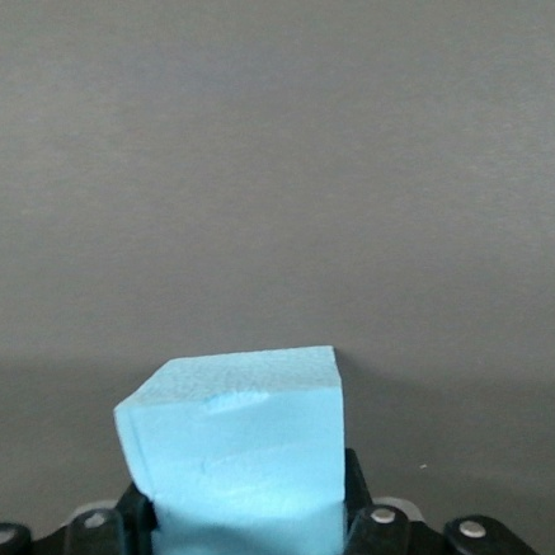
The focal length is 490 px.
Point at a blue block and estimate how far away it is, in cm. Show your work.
Position in the image: (233, 437)
Edge pixels: (142, 491), (343, 475)
Size in pixels = √((343 − 142)² + (491 − 475)²) = 202 px
Real size ≈ 5.2 cm
Depth = focal length × real size ÷ size in pixels = 490 × 5.2 ÷ 202 = 12.6 cm
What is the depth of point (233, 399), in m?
0.124
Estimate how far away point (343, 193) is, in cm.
17.6
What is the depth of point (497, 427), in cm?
18.1
